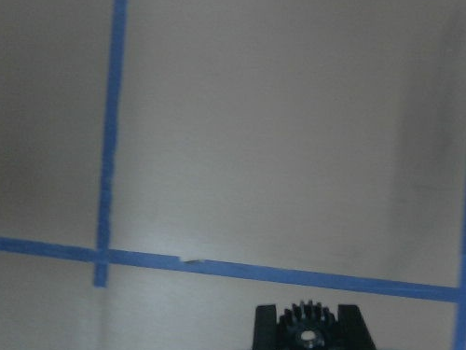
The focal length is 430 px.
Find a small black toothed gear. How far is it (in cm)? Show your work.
Location: (308, 344)
Edge pixels: (278, 336), (338, 336)
Size in pixels = 338 - 278 = 60 px
Actual size ≈ 1.9 cm
Depth = focal length × actual size / size in pixels = 430 × 1.9 / 60 = 13.6 cm
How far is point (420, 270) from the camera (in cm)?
27.3
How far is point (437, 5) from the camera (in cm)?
26.5
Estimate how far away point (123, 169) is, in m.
0.284
